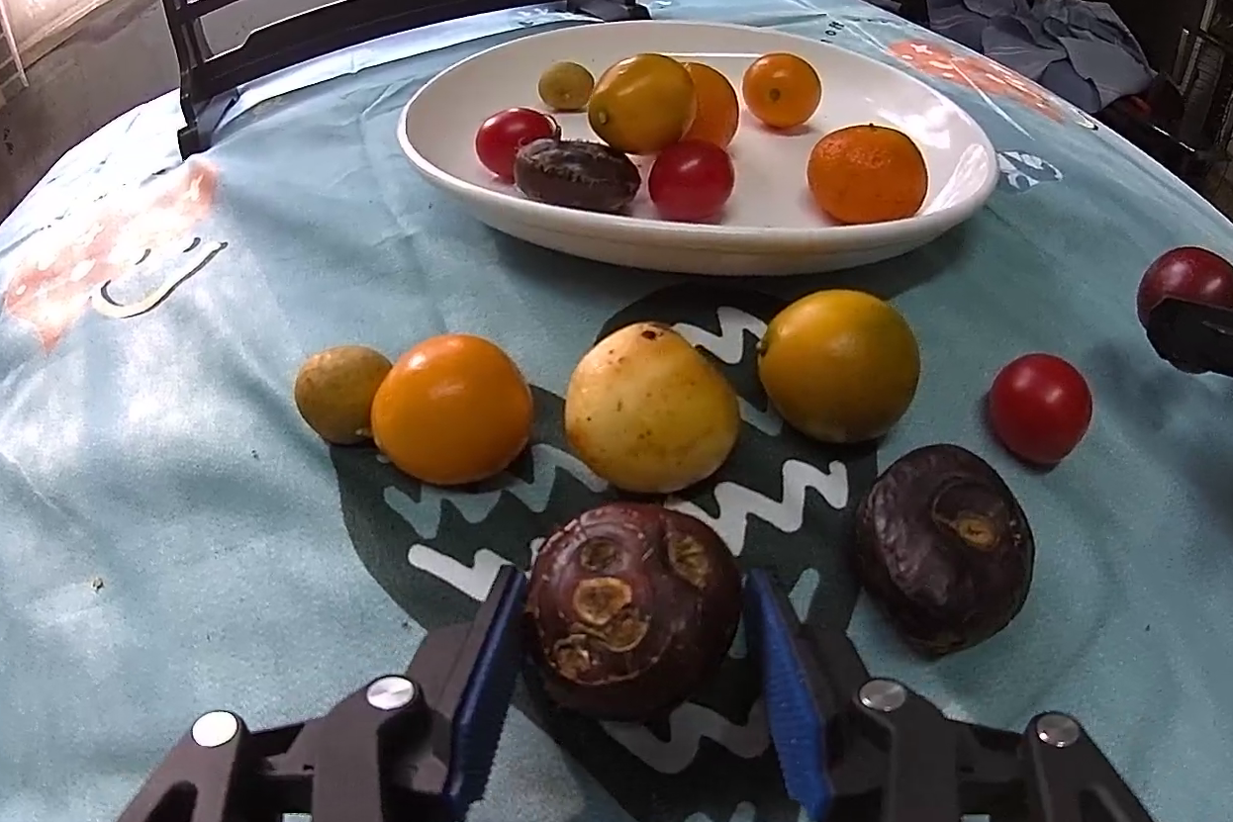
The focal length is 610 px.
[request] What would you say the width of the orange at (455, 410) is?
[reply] about 3.7 cm
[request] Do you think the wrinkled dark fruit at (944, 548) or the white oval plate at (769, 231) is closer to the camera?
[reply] the wrinkled dark fruit
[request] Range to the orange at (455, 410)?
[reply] about 13.1 cm
